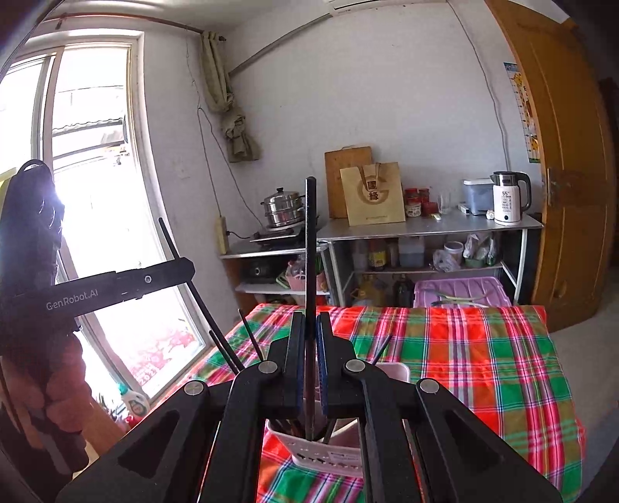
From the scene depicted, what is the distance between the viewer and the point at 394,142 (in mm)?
1261

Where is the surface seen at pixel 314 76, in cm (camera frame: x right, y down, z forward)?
(4.4, -123.3, 125.5)

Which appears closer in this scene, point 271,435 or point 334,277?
point 271,435

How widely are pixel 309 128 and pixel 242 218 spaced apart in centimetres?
79.0

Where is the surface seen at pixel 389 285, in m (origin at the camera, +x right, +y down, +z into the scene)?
(0.549, 0.174, 1.533)

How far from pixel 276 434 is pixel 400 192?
3.900 ft

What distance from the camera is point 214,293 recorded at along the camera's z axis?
145.0 cm

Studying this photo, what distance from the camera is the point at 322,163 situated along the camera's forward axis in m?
1.497

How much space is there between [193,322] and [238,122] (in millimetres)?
1420

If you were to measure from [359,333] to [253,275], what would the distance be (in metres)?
1.197

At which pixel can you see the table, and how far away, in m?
[484,348], 0.339 m

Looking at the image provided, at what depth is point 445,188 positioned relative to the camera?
1227mm

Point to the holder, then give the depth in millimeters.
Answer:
[341, 459], 197 millimeters

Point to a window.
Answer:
(89, 194)

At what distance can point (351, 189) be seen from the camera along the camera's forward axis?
1207 mm

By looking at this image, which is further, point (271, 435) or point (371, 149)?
point (371, 149)

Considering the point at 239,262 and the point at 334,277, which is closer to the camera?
the point at 334,277

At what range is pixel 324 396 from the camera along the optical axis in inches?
2.83

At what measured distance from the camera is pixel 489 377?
276mm

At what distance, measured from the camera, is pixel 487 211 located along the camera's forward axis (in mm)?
922
